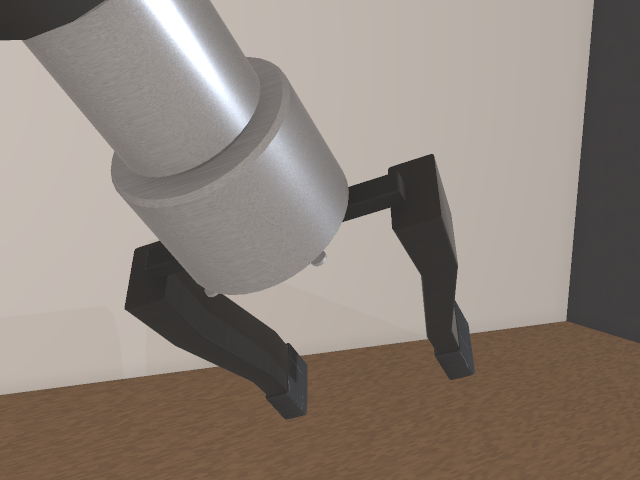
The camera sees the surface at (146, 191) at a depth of 0.242 m.
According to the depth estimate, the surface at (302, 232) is 0.253 m from the camera.
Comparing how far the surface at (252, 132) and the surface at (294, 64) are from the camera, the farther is the surface at (294, 64).
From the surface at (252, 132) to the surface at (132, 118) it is 0.032 m.
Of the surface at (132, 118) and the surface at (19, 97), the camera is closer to the surface at (132, 118).
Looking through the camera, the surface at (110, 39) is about 0.206 m away.
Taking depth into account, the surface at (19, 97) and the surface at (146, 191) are 3.264 m apart.
